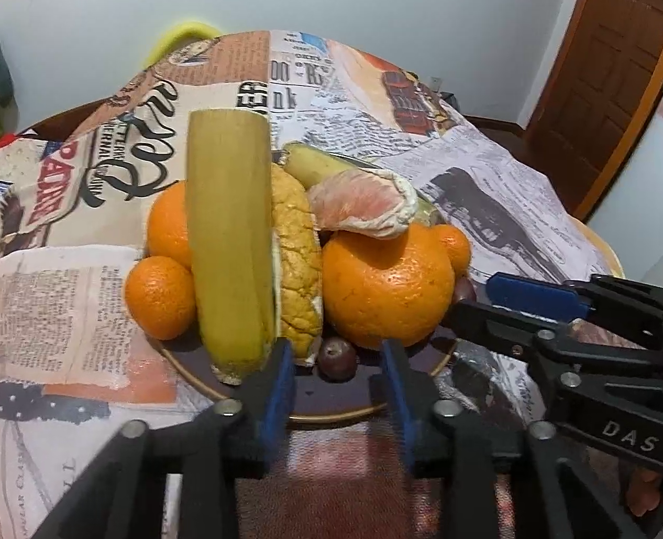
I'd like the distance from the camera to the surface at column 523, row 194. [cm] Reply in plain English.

The camera sees the surface at column 523, row 194 at a depth of 30.2 centimeters.

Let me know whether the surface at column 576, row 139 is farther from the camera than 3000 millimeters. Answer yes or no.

No

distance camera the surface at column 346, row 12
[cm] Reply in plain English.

The surface at column 346, row 12 sits 109.3 centimeters from the camera.

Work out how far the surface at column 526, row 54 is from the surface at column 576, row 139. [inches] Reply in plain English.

The vector from the surface at column 526, row 54 to the surface at column 576, row 139 has a length of 25.1 inches.

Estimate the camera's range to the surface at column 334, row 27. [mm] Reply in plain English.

Measured from the camera, the surface at column 334, row 27 is 1141 millimeters away.

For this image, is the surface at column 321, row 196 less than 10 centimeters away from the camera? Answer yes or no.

No

